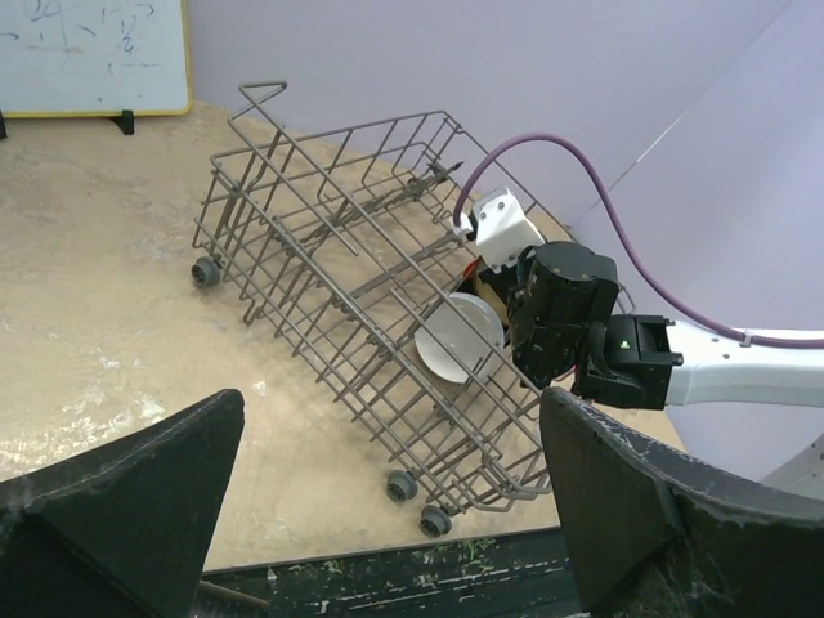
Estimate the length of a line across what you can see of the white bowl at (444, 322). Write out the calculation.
Real size ≈ 11.7 cm
Opposite edges: (434, 373), (494, 309)
Apparent size = √((494 − 434)² + (373 − 309)²) = 88 px
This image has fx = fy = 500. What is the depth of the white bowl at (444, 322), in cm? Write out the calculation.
Depth = focal length × real size ÷ apparent size = 500 × 11.7 ÷ 88 = 66.5 cm
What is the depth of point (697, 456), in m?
0.92
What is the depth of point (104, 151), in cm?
63.8
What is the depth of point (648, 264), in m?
1.07
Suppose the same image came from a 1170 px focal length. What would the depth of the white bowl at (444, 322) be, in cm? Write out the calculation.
Depth = focal length × real size ÷ apparent size = 1170 × 11.7 ÷ 88 = 155.6 cm
